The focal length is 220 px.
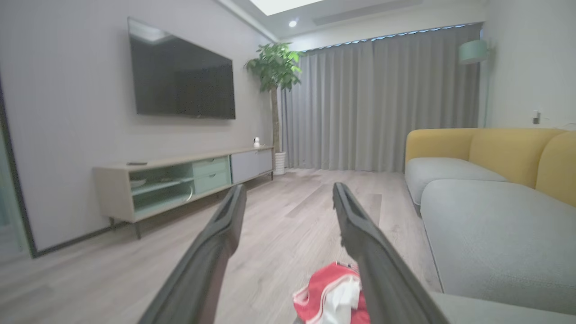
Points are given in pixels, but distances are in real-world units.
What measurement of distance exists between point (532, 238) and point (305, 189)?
2112 mm

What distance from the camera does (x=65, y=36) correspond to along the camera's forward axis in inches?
52.80

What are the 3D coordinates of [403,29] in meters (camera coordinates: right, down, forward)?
(1.720, -2.130, 3.193)

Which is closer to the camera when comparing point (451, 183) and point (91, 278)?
point (91, 278)

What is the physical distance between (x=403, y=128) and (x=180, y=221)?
334.0cm

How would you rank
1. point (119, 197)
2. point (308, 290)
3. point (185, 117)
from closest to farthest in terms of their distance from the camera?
point (308, 290) < point (119, 197) < point (185, 117)

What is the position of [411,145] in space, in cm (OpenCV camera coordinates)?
(150.9, -32.3, 268.3)

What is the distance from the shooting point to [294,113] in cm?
417.0

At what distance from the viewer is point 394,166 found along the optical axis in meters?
3.570

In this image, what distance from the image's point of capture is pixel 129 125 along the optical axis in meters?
1.758

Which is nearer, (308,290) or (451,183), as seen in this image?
(308,290)

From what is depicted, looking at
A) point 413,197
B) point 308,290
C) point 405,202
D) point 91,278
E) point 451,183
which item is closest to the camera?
point 308,290

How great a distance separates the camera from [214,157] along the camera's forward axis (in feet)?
6.876

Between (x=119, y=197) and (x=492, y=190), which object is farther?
(x=119, y=197)

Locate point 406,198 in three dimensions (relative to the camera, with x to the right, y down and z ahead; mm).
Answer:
(1186, 270, 2192)

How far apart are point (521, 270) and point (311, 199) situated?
1805 mm

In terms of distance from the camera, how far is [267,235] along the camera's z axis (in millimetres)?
1517

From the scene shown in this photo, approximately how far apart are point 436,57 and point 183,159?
143.69 inches

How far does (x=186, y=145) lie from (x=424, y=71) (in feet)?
11.300

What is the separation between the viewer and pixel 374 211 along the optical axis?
74.13 inches

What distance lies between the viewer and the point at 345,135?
3.825 meters

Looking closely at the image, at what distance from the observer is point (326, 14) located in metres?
3.251

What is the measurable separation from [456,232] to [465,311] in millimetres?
495
